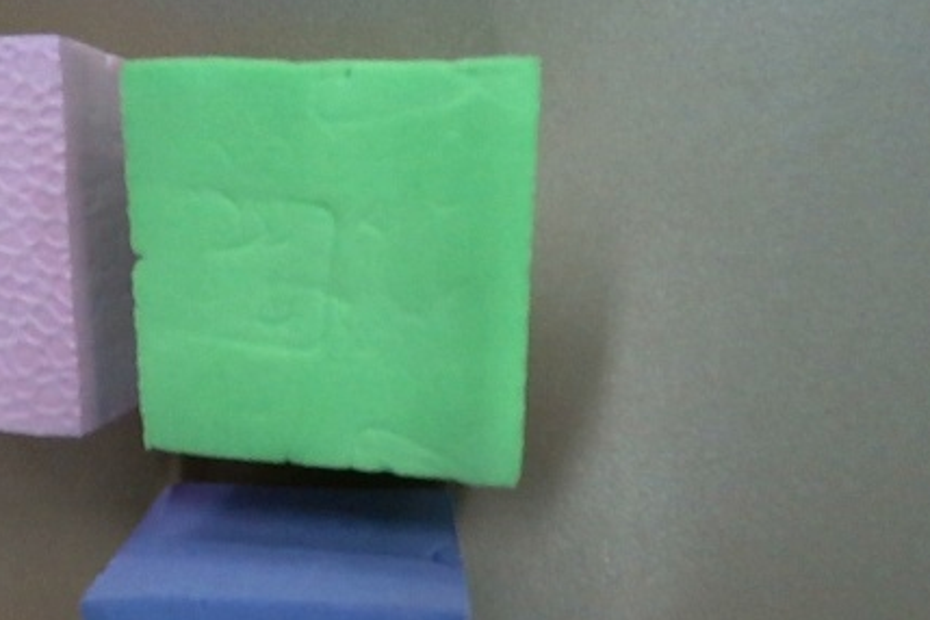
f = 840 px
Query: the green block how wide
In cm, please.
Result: Around 5.7 cm
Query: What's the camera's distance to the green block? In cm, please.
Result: Around 11.9 cm
